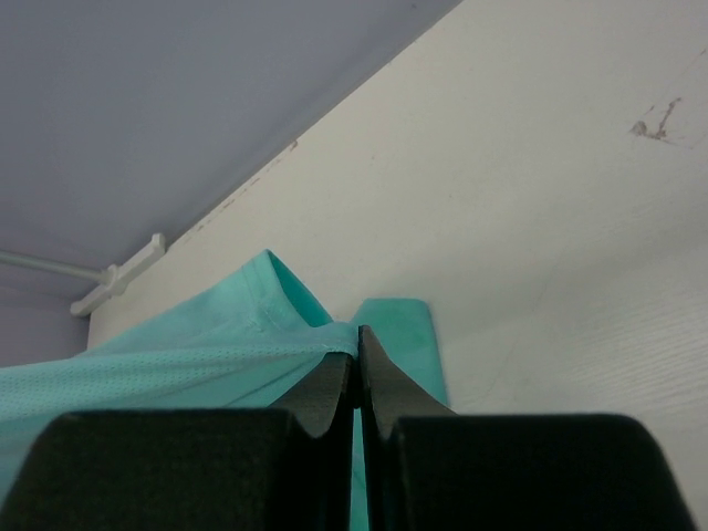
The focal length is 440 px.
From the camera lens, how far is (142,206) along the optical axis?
2.404 ft

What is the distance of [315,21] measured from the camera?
20.00 inches

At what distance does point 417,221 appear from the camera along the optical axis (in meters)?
0.44

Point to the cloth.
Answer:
(198, 360)

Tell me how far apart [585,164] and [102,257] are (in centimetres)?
84.7

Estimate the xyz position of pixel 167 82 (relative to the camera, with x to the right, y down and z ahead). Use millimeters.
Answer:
(-246, -239, 542)

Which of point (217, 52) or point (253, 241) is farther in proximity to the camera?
point (253, 241)

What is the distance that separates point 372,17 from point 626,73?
0.30m

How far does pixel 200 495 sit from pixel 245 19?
1.856 feet

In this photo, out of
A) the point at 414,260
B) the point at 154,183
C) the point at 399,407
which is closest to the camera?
the point at 399,407

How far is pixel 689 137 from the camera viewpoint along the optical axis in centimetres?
30.2

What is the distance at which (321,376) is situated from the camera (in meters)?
0.10

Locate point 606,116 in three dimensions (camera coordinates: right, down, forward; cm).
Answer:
(19.4, -12.4, 34.3)

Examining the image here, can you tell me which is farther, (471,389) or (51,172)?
(51,172)

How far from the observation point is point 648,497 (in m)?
0.03

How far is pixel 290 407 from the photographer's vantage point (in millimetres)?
81

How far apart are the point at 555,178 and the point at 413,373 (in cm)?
20.4

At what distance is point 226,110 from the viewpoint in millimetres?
594
